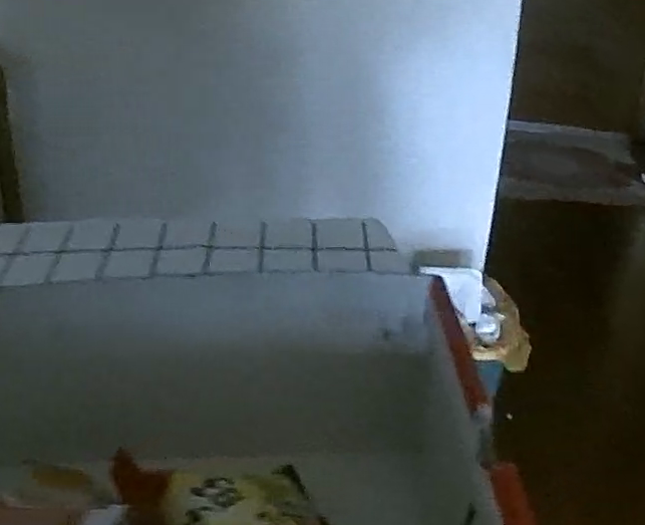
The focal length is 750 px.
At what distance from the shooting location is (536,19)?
2644 millimetres

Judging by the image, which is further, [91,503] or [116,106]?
[116,106]

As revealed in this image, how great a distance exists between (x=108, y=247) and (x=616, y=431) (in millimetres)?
1258

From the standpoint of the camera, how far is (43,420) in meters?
0.344

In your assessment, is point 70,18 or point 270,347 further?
point 70,18

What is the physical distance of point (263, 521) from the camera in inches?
10.00

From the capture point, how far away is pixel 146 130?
1.201 m

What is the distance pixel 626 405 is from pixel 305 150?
0.903 meters

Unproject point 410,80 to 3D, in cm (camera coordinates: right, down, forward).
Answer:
(14.1, -29.7, 118.3)

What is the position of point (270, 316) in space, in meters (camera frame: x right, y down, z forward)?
(-0.023, 0.024, 0.332)

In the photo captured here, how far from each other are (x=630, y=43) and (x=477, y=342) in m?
2.058

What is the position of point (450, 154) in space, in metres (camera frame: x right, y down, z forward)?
(0.215, -0.189, 1.253)

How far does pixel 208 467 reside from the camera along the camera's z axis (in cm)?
36.1

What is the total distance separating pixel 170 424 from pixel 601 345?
1.566m

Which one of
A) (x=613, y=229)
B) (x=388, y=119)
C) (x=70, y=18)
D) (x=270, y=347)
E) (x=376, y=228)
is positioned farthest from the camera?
(x=613, y=229)

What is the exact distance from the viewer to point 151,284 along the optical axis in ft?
1.049

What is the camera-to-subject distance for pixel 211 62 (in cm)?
115.1

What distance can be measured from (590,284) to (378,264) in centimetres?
158.1

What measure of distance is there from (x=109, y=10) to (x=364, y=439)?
939 millimetres

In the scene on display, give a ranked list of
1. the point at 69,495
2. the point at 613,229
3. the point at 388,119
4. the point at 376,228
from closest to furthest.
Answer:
the point at 69,495 → the point at 376,228 → the point at 388,119 → the point at 613,229

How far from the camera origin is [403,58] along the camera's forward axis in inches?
45.81

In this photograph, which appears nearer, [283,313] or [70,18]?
[283,313]

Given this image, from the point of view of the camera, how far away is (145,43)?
1.125 m
